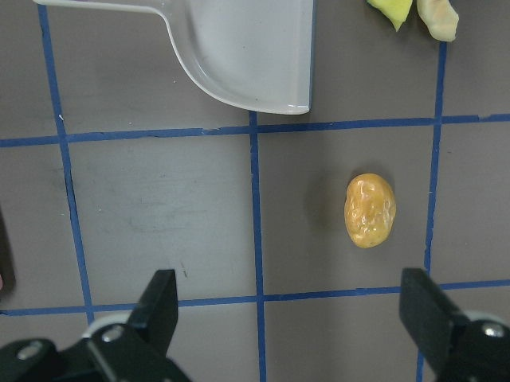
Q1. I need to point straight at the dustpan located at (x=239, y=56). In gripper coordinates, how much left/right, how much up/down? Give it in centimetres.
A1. It's 4.6 cm to the left and 13.6 cm up.

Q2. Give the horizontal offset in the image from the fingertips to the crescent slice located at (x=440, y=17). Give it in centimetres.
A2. Around 19.0 cm to the right.

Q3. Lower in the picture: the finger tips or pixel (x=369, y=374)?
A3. In the picture, pixel (x=369, y=374) appears lower than the finger tips.

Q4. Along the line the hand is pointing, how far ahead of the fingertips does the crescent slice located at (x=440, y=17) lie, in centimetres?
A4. The crescent slice located at (x=440, y=17): 32.2 cm.

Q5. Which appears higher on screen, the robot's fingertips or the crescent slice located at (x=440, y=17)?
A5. In the photo, the crescent slice located at (x=440, y=17) appears higher than the robot's fingertips.

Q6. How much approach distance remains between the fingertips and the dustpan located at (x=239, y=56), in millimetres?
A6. Approx. 326 mm.

